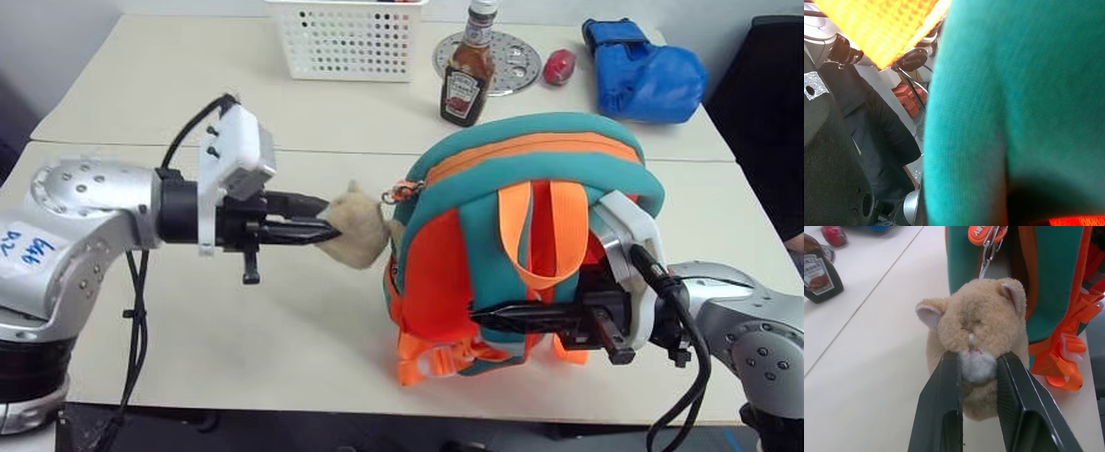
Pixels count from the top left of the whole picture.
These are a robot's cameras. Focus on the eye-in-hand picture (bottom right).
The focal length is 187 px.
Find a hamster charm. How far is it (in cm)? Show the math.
Position in the image: (978, 330)
Opposite edges: (966, 283), (995, 416)
Apparent size = sqrt((995 - 966)**2 + (416 - 283)**2) = 136 px
True size ~ 6.5 cm
Distance = focal length * true size / apparent size = 187 * 6.5 / 136 = 8.9 cm
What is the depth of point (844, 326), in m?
0.330
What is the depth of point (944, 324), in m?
0.091
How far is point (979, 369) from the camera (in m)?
0.081
